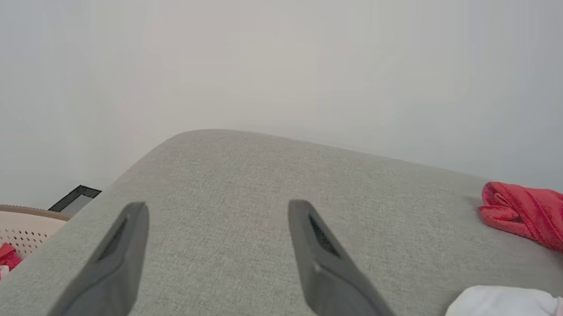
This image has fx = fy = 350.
Of pixel x=195, y=181 and pixel x=26, y=146, the one farther from the camera is pixel x=26, y=146.
Of pixel x=251, y=215 and pixel x=515, y=177, the one farther from the camera is pixel x=515, y=177.
Of pixel x=49, y=223 and pixel x=166, y=180, the one farther from the camera is pixel x=49, y=223.
From the viewpoint of this photo, pixel x=336, y=106 is 0.592 m away.
The straight-line distance between pixel x=336, y=106 and pixel x=49, y=223 is 0.553 m.
The vector from pixel x=251, y=215 to pixel x=195, y=181 has a length of 0.077 m.
